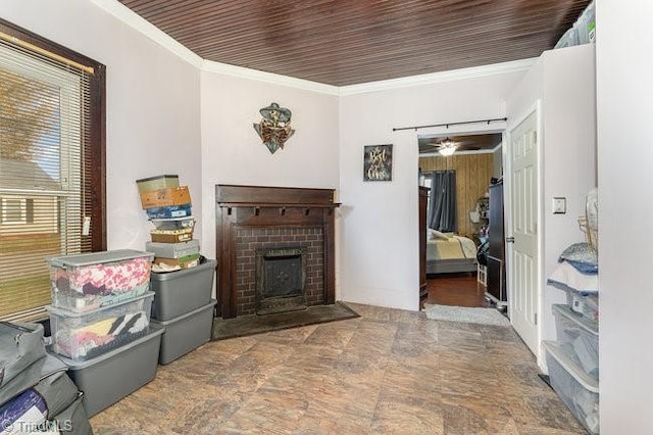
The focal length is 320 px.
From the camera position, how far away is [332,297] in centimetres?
392

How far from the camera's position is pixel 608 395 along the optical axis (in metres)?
1.47

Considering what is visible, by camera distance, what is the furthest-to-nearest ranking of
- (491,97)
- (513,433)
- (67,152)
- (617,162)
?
1. (491,97)
2. (67,152)
3. (513,433)
4. (617,162)

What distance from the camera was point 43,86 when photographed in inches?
76.0

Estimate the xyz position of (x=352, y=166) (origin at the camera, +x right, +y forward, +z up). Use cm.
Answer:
(33, 407, 63)

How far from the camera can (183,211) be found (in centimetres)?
258

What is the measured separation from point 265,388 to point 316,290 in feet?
5.82

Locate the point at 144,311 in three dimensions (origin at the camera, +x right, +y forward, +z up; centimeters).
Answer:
(-119, 212, -62)

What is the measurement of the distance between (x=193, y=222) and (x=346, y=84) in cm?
249

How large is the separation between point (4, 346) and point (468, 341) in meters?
3.07

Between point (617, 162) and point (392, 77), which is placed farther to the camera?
point (392, 77)

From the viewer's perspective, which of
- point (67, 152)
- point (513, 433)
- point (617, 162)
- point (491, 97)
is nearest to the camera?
point (617, 162)

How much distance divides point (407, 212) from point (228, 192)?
2.04m

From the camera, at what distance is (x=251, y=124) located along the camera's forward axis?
3.62 m

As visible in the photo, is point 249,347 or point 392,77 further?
point 392,77

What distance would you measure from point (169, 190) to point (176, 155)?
674mm

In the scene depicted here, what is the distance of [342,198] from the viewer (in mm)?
4121

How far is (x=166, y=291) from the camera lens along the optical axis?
233 cm

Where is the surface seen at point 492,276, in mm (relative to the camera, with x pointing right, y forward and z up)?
(2107, 4117, -745)

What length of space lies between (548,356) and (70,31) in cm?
377

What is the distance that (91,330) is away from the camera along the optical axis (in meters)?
1.80

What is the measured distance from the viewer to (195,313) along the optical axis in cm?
263

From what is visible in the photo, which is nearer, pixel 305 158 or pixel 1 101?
pixel 1 101
